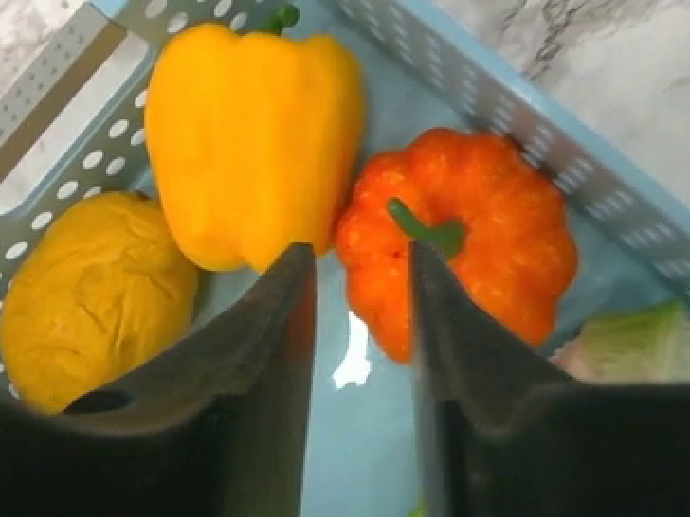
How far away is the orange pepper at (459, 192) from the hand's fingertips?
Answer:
Around 9.3 centimetres
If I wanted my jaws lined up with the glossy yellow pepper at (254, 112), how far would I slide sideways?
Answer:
Left 3.6 centimetres
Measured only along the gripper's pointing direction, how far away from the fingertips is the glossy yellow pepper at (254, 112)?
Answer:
Around 8.2 centimetres
